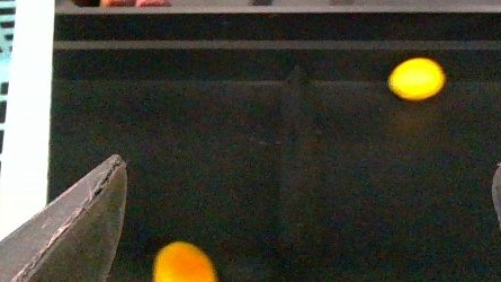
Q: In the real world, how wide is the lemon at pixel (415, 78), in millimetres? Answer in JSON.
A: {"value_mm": 87}
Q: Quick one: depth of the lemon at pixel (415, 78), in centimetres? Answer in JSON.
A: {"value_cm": 69.4}
